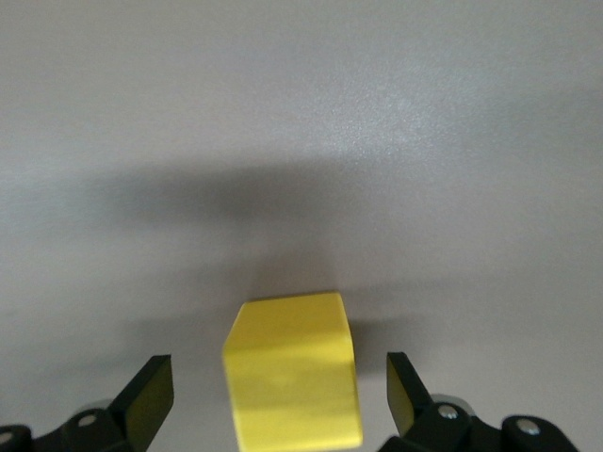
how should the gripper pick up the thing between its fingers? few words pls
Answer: Center it, then close on opposite sides
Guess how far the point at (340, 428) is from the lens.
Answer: 140 mm
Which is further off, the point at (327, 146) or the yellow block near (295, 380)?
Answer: the point at (327, 146)
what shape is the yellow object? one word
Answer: Block
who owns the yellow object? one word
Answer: Unknown
